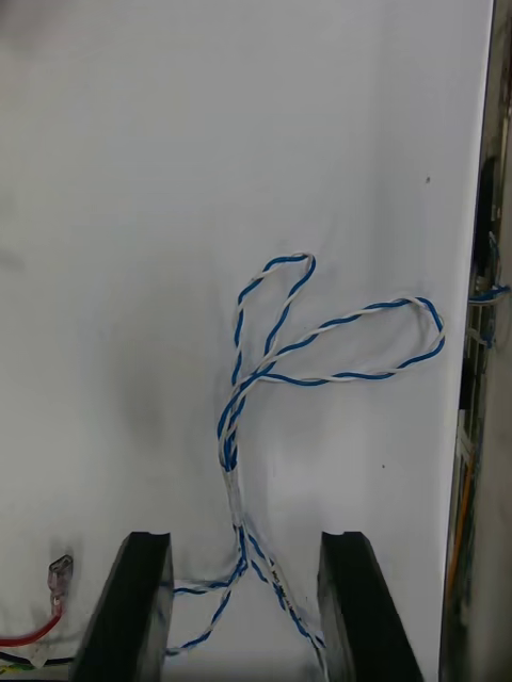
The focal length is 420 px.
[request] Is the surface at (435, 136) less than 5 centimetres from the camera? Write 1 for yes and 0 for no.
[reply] 0
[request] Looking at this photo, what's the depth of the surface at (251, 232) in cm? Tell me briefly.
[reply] Roughly 10.8 centimetres.
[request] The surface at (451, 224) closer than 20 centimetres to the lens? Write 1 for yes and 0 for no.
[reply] 1
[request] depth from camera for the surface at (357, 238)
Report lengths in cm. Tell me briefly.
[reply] Estimated at 10.7 centimetres.
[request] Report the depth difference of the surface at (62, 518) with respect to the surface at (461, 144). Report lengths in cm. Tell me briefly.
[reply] About 3.7 centimetres further away.
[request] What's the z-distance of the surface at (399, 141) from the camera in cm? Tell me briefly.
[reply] Approximately 10.1 centimetres.
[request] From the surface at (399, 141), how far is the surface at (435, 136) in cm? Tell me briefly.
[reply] Somewhere around 0.9 centimetres.
